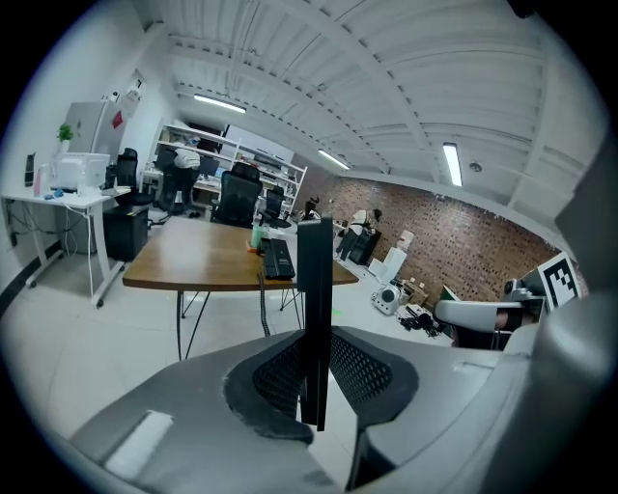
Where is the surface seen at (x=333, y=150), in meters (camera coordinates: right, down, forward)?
(0.685, -2.879, 3.805)

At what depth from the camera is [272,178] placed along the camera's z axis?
3.672m

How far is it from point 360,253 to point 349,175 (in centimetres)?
269.6

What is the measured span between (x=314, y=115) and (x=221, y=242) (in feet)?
10.672

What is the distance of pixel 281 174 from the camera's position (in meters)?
3.615

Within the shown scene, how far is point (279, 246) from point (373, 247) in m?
3.273

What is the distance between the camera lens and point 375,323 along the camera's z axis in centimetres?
149.1

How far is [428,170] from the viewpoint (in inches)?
93.39

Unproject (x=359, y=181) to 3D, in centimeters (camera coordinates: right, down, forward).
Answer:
(147.7, -199.8, 402.5)

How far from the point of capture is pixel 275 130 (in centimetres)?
321.5

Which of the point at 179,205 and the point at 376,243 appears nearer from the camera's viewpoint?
the point at 179,205

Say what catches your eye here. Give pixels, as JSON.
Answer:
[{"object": "black telephone handset", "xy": [314, 288]}]

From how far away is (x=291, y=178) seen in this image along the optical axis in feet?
12.606

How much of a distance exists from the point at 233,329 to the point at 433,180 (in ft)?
13.707

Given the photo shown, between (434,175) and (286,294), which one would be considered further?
(434,175)

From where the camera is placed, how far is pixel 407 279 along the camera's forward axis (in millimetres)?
2726

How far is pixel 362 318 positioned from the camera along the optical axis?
4.965 feet

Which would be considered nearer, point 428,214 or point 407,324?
point 407,324
